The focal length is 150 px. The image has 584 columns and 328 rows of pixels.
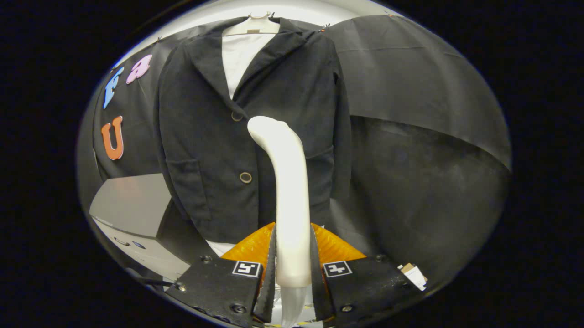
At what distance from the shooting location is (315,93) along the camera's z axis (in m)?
0.245

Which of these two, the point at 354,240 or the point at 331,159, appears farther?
the point at 354,240

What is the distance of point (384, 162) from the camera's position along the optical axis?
48.3 cm

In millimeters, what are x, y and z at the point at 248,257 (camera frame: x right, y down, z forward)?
(-33, 71, 78)

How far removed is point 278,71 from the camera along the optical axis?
206 mm

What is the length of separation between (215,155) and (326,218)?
31.4cm

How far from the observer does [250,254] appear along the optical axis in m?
0.082

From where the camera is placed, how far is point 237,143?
0.773ft

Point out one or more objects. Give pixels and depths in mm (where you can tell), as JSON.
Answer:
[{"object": "pale hanger", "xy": [253, 25]}, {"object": "garment steamer", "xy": [287, 182], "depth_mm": 130}, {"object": "grey box", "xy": [132, 205]}, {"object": "jacket", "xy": [214, 136], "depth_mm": 218}, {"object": "white shirt", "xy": [239, 57]}]

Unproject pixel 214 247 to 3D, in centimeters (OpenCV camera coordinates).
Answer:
(-22.0, 24.7, 28.9)

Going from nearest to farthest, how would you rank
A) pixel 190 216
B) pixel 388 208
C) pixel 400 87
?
pixel 190 216
pixel 400 87
pixel 388 208

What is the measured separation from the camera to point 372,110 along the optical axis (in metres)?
0.457

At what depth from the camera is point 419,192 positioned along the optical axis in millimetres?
367

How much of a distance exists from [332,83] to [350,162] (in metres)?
0.220

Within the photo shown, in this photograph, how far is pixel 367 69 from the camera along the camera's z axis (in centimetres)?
40.4

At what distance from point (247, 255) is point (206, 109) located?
24.3 cm

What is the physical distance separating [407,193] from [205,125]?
0.630 meters

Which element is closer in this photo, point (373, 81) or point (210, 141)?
point (210, 141)
